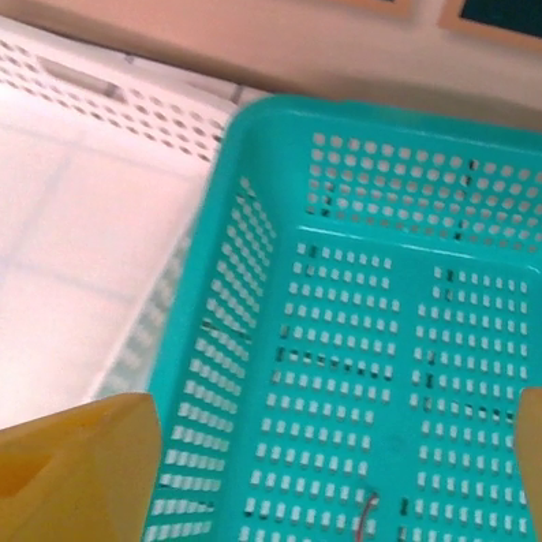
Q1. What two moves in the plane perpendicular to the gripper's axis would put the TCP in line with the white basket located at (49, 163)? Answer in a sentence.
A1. Move 21.0 centimetres to the left and 7.0 centimetres down.

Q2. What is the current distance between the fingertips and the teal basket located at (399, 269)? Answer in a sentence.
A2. That's about 29.5 centimetres.

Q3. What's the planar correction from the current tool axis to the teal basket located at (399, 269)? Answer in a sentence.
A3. The sideways and vertical offset from the gripper's axis to the teal basket located at (399, 269) is 5.0 centimetres to the right and 13.0 centimetres down.

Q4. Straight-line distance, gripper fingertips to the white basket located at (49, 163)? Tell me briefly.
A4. 38.3 centimetres in a straight line.

